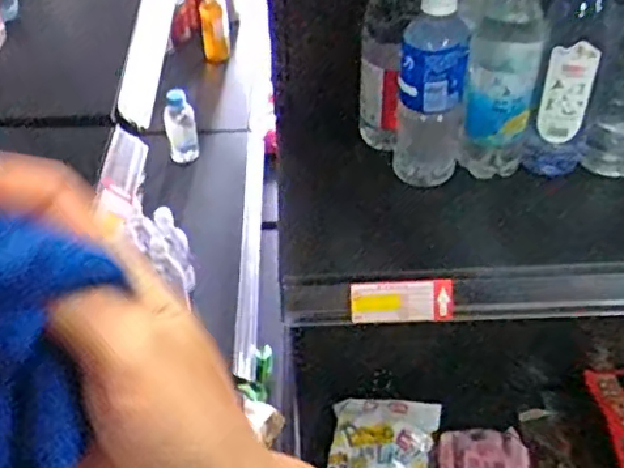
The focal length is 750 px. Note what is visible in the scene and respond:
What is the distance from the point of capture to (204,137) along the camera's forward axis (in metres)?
1.67

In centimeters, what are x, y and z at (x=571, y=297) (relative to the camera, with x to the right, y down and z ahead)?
(23.4, 5.8, 69.7)

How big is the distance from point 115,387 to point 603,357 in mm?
1066

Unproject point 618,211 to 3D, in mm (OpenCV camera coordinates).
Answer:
(303, -23, 766)

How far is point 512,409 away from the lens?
46.87 inches

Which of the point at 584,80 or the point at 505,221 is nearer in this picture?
the point at 584,80

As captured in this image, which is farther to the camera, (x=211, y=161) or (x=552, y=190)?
(x=211, y=161)

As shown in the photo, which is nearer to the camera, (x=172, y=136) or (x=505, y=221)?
(x=505, y=221)

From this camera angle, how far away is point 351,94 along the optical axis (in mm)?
807

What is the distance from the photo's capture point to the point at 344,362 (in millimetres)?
1264

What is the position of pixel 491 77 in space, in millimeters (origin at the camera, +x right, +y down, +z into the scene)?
(164, -144, 706)

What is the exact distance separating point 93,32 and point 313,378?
0.69 metres

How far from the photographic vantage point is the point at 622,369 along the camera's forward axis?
1.16 metres

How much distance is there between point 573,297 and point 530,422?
532 mm

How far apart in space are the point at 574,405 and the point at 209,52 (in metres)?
1.23

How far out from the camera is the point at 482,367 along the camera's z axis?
3.930 feet

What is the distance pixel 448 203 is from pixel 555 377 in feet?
1.60

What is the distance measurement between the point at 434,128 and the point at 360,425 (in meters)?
0.57

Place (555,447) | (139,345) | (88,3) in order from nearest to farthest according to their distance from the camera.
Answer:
1. (139,345)
2. (555,447)
3. (88,3)

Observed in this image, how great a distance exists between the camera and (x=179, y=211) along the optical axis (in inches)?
63.76

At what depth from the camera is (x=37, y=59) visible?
3.816 feet

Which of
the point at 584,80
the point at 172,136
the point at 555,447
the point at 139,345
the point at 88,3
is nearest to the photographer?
the point at 139,345

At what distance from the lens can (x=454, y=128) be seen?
755mm
